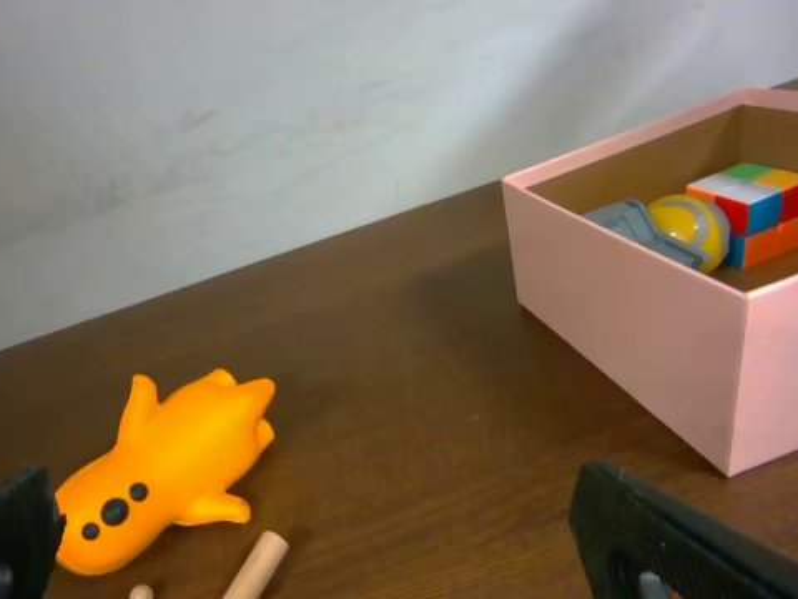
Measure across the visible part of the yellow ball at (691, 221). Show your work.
Actual size ≈ 5.1 cm
Opposite edges: (666, 197), (726, 254)
Size in pixels = √((726 − 666)² + (254 − 197)²) = 83 px
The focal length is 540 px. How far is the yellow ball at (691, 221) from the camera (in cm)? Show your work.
Distance = focal length × actual size / size in pixels = 540 × 5.1 / 83 = 33.2 cm
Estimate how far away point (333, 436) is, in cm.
35.5
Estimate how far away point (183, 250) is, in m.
0.623
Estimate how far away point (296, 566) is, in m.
0.281
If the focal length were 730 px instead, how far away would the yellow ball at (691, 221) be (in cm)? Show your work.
Distance = focal length × actual size / size in pixels = 730 × 5.1 / 83 = 44.9 cm
